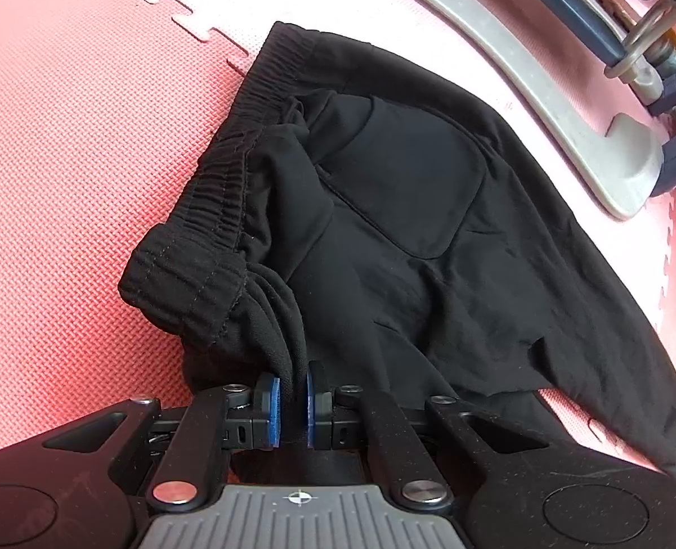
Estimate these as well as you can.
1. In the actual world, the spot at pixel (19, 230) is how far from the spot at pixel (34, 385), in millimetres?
101 mm
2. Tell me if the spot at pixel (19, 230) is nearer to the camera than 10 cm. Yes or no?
no
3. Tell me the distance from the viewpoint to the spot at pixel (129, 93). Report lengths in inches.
10.7 in
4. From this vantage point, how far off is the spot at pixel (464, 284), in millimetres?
294 mm
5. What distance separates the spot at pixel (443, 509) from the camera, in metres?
0.063 m
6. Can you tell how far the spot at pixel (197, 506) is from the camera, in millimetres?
61 mm
